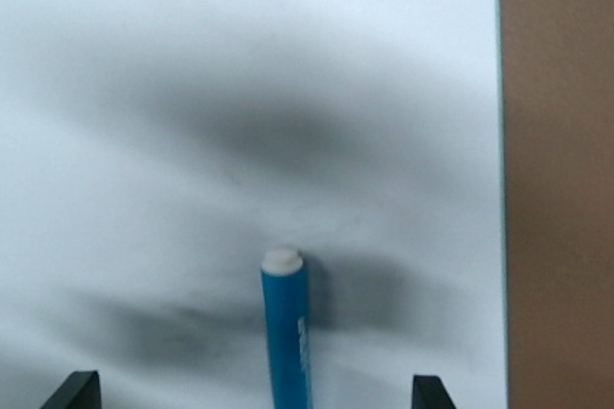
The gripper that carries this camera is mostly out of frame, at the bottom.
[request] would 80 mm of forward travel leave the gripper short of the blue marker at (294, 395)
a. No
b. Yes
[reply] a
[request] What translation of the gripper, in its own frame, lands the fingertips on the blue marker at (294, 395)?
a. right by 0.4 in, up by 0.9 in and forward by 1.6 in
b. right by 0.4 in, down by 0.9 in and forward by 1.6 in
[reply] b
